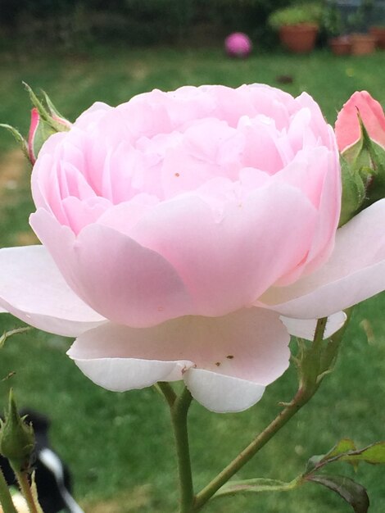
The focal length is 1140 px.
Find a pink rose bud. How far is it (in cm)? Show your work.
Position in the image: (43, 124)
Opposite edges: (33, 163), (47, 96)
Size in the image = sqrt((47 - 33)^2 + (163 - 96)^2) = 68 px
Physical size: about 1.7 cm
Depth = focal length * physical size / size in the image = 1140 * 1.7 / 68 = 28.5 cm
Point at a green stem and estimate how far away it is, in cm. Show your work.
Position in the image: (271, 428)
Opposite edges: (197, 510), (325, 318)
Size in the image = sqrt((325 - 197)^2 + (510 - 318)^2) = 231 px
Physical size: about 6.0 cm
Depth = focal length * physical size / size in the image = 1140 * 6.0 / 231 = 29.6 cm
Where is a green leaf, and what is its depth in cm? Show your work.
Position in the image: (257, 486)
Opposite edges: (215, 493), (302, 482)
Size in the image = sqrt((302 - 215)^2 + (493 - 482)^2) = 88 px
Physical size: about 2.4 cm
Depth = focal length * physical size / size in the image = 1140 * 2.4 / 88 = 31.1 cm
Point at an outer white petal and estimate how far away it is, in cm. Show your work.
Position in the image: (187, 352)
Opposite edges: (70, 356), (287, 356)
Size in the image = 287 - 70 = 217 px
Physical size: about 4.8 cm
Depth = focal length * physical size / size in the image = 1140 * 4.8 / 217 = 25.2 cm
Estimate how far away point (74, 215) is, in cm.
24.4
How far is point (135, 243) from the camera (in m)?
0.23
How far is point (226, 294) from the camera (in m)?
0.24
